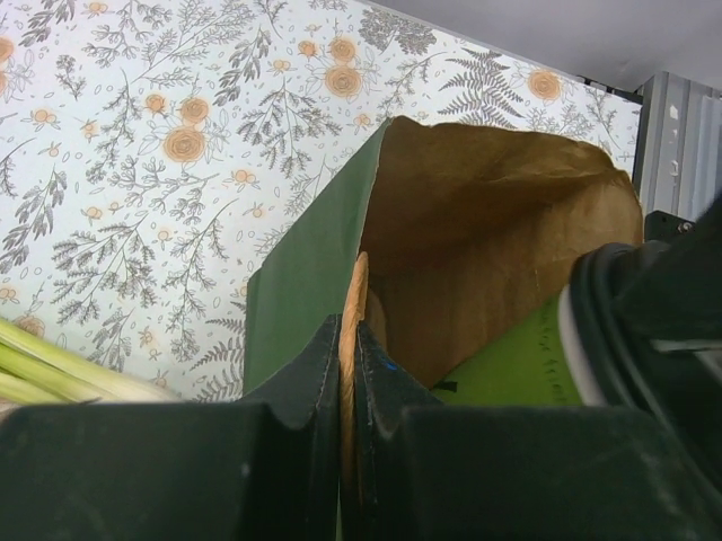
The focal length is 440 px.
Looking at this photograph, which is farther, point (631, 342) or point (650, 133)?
point (650, 133)

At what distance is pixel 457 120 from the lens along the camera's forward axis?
489 millimetres

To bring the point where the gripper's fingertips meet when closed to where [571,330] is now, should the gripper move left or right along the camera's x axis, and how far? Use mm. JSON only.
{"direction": "right", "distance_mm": 57}

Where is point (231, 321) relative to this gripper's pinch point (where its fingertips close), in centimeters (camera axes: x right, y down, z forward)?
(-10.8, 2.5, 25.2)

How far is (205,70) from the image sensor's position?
0.464 metres

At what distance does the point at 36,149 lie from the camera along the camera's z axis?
0.418 metres

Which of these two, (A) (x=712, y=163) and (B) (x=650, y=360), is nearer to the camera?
(B) (x=650, y=360)

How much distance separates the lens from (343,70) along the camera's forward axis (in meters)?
0.486

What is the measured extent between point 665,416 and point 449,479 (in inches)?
3.45

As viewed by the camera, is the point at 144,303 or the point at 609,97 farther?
the point at 609,97

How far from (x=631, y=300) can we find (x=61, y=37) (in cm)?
56.5

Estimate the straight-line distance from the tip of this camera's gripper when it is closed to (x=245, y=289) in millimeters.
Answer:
279

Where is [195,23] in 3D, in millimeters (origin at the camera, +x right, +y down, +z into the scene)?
(-170, -274, 477)

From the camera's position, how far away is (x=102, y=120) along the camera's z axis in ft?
1.426

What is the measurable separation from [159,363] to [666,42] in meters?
0.645

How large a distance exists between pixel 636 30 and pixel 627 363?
0.569 m

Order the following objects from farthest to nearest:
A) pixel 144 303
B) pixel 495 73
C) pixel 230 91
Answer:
1. pixel 495 73
2. pixel 230 91
3. pixel 144 303

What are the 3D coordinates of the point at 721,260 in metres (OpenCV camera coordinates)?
(0.074, -0.003, 0.088)

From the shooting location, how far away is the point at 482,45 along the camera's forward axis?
0.523 metres

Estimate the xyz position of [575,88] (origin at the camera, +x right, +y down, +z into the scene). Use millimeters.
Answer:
(267, -222, 522)

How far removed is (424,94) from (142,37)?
1.012 feet

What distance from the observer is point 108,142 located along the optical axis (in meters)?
0.430

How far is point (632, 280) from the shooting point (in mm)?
107

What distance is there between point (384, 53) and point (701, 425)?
49.8 centimetres

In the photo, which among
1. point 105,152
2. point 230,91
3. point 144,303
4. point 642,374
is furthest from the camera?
point 230,91

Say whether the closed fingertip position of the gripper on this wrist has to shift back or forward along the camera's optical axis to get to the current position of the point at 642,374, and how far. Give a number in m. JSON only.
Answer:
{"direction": "back", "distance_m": 0.053}

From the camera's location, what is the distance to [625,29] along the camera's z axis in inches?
19.82
